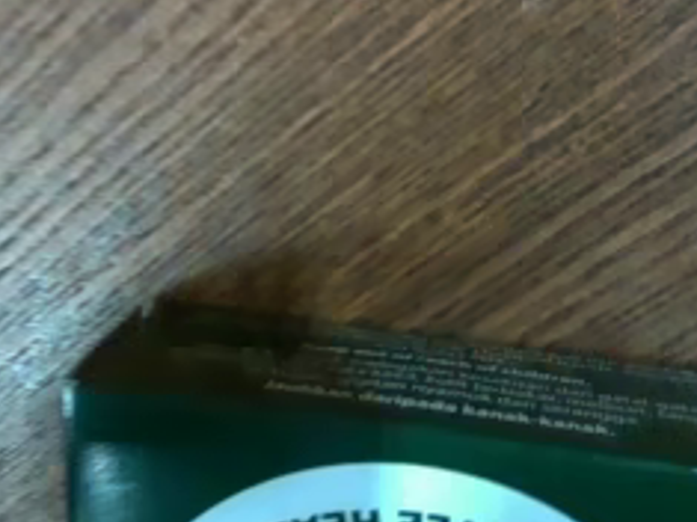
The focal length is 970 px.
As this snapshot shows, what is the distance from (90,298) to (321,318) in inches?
1.06

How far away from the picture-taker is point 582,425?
0.083 meters

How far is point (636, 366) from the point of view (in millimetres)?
100

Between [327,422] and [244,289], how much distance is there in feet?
0.095

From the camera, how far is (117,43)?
10.2 cm

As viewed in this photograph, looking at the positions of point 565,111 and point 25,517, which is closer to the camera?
point 565,111

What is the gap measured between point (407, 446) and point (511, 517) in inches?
0.42

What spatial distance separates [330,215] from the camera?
102 mm

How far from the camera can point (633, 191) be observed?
3.81 inches

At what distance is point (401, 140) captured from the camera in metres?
0.099

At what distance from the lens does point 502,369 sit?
9.6 cm

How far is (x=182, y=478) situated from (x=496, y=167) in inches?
1.72

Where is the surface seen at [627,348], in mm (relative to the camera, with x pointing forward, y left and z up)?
(101, -29, -9)

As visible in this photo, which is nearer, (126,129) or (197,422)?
(197,422)

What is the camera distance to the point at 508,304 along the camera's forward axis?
10.2 centimetres

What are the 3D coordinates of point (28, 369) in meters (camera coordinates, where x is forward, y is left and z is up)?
(0.113, 0.038, -0.013)

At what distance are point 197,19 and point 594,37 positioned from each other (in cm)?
4.0

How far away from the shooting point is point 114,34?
0.102m

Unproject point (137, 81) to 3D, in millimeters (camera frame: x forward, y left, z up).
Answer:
(103, 22, 19)

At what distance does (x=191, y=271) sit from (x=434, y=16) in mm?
38
